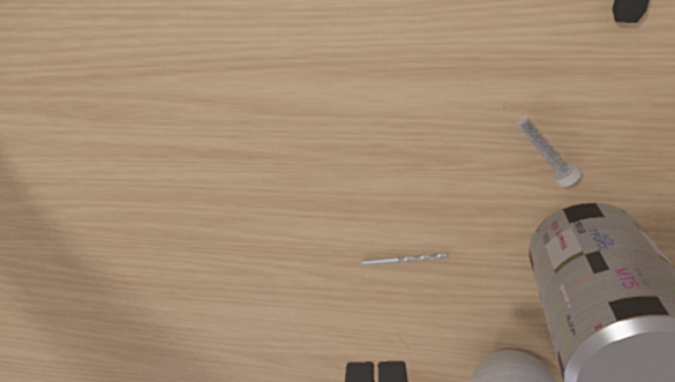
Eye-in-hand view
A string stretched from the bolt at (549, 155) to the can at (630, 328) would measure 0.107 m.
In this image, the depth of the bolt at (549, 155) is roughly 0.241 m.
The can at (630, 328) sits 0.170 m from the camera.
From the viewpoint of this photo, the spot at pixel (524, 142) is 0.252 m away.
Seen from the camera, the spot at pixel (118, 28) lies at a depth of 0.290 m.
